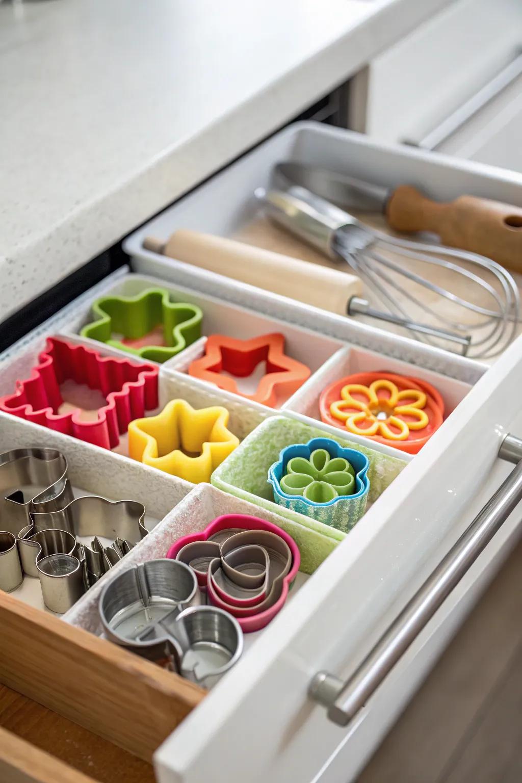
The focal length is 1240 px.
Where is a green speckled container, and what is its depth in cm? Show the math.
Location: (261, 492)
Opposite edges: (229, 457), (372, 502)
Apparent size = sqrt((372 - 229)^2 + (502 - 457)^2) = 150 px
True size ≈ 9.5 cm
Distance = focal length * true size / apparent size = 1240 * 9.5 / 150 = 78.5 cm
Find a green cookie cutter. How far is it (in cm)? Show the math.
Location: (144, 322)
Opposite edges: (83, 327), (200, 325)
Apparent size = sqrt((200 - 83)^2 + (327 - 325)^2) = 117 px
True size ≈ 8.7 cm
Distance = focal length * true size / apparent size = 1240 * 8.7 / 117 = 92.2 cm
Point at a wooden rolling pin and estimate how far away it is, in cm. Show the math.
Location: (262, 268)
Opposite edges: (146, 237), (359, 295)
Apparent size = sqrt((359 - 146)^2 + (295 - 237)^2) = 221 px
True size ≈ 16.5 cm
Distance = focal length * true size / apparent size = 1240 * 16.5 / 221 = 92.6 cm
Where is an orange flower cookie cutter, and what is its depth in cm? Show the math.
Location: (384, 408)
Opposite edges: (321, 398), (443, 417)
Apparent size = sqrt((443 - 321)^2 + (417 - 398)^2) = 123 px
True size ≈ 8.4 cm
Distance = focal length * true size / apparent size = 1240 * 8.4 / 123 = 84.7 cm
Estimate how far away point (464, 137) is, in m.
1.186
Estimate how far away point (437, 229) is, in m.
1.002
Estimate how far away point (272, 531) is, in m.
0.742
